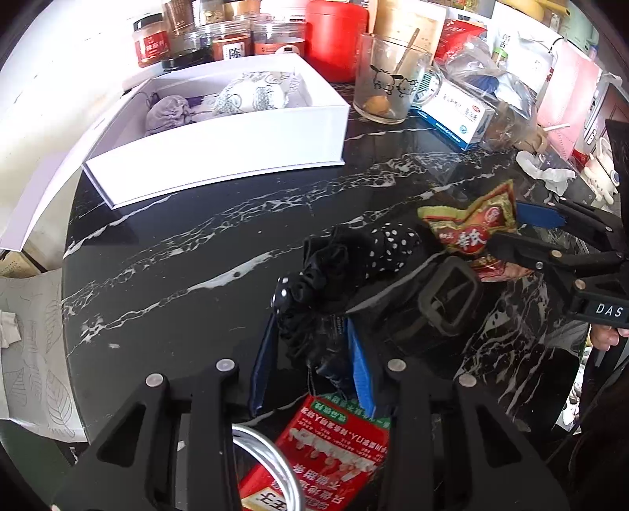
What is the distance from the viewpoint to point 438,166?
230mm

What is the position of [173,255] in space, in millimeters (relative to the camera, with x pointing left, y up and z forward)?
(98, -2, 152)

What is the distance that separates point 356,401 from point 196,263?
0.13 metres

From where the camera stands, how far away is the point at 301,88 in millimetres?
274

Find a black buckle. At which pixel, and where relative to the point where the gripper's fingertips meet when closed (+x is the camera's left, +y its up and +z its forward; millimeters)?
(447, 303), offset (-66, 11, -29)

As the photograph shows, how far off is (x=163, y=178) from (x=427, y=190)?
0.782 feet

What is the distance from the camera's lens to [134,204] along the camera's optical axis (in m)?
0.17

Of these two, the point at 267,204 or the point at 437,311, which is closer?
the point at 437,311

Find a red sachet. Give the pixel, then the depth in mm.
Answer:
(334, 452), 88 mm

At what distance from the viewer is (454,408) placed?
0.170 ft

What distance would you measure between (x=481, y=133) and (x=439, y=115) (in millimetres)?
67

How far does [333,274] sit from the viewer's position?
0.11 m

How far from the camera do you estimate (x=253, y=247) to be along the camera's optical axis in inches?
6.29

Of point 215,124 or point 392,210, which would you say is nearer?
point 215,124

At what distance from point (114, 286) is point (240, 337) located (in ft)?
0.36

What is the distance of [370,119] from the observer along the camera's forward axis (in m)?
0.27

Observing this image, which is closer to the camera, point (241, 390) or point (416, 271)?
point (241, 390)

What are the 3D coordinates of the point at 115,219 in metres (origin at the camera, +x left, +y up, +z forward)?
(0.178, 0.030, 0.165)

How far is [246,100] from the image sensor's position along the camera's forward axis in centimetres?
22.8

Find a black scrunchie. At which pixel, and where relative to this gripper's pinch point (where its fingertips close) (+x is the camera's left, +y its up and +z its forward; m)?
(342, 271), offset (-0.014, 0.026, -0.023)
